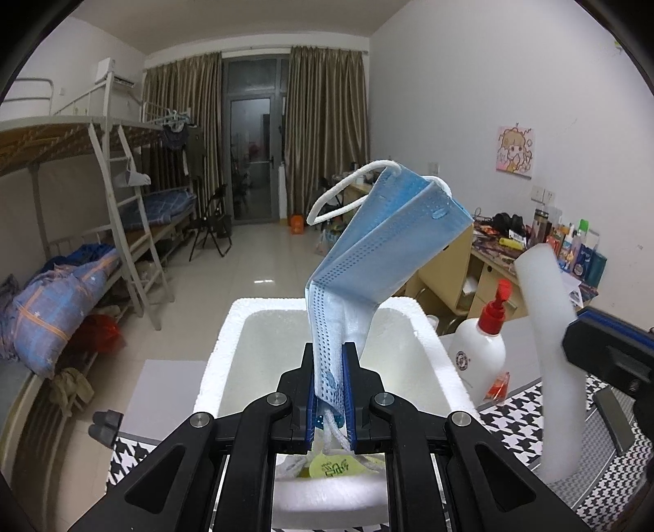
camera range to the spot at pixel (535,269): 0.08 metres
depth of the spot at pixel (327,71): 2.57 metres
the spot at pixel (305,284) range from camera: 2.10 metres
